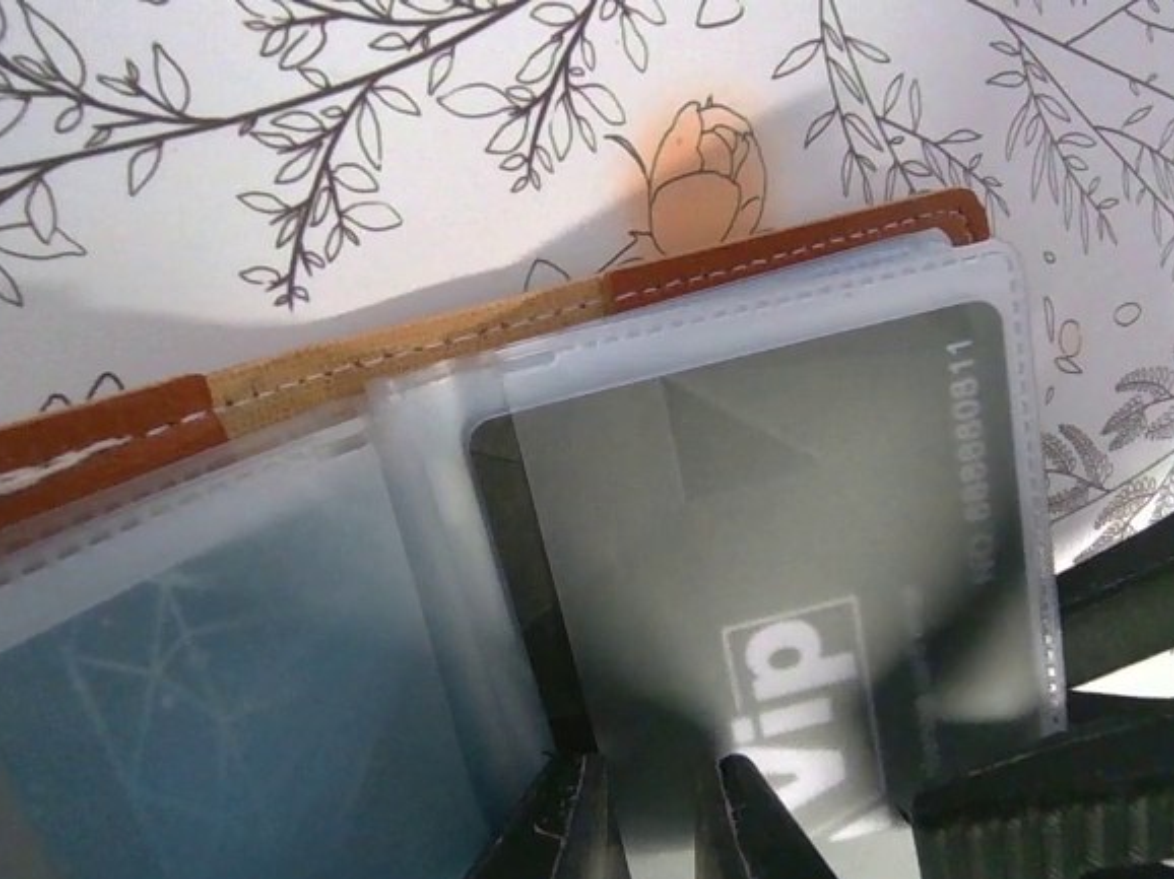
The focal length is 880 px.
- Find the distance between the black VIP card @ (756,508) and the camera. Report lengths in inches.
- 3.5 inches
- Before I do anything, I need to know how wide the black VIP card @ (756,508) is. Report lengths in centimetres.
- 5.3 centimetres
